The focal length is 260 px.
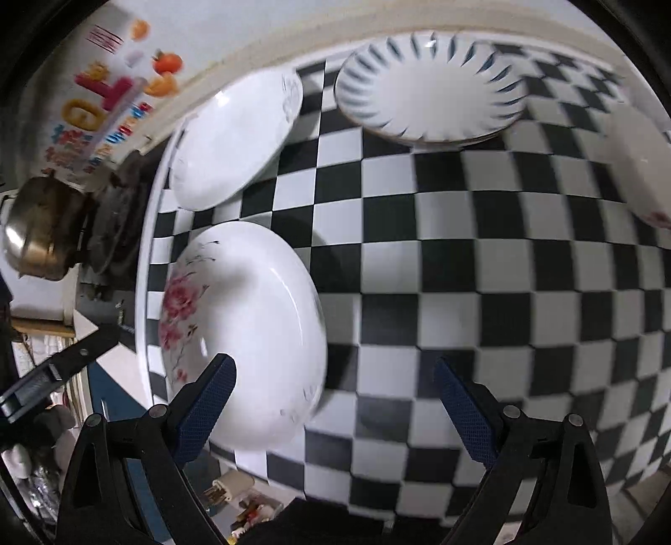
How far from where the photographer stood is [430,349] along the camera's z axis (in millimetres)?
168

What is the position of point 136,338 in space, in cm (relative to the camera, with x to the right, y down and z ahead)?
(-28.8, 8.0, 28.8)

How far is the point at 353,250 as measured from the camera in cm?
19.7

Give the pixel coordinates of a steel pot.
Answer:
(38, 231)

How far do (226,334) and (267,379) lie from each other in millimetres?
61

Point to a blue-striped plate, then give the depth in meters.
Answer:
[432,84], 0.191 meters

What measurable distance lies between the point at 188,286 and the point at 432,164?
0.26 metres

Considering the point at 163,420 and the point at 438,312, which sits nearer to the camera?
the point at 163,420

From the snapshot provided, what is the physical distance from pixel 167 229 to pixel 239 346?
7.93 inches

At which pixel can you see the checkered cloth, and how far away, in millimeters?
(461, 260), 168 millimeters

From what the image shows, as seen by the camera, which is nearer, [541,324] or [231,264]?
[541,324]

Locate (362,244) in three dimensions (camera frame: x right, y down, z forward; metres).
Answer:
(0.022, -0.030, 0.196)

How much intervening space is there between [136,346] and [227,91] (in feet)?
1.36

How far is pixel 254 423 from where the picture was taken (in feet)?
0.68

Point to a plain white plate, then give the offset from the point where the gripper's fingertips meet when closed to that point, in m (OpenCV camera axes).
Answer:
[235,138], offset (-0.125, -0.219, 0.139)

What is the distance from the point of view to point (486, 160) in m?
0.17

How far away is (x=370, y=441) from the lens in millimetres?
172

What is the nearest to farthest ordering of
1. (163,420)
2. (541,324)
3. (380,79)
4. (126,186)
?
(163,420) < (541,324) < (380,79) < (126,186)

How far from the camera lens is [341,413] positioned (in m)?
0.18

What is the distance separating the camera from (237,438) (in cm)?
20.9

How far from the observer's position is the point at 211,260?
243mm
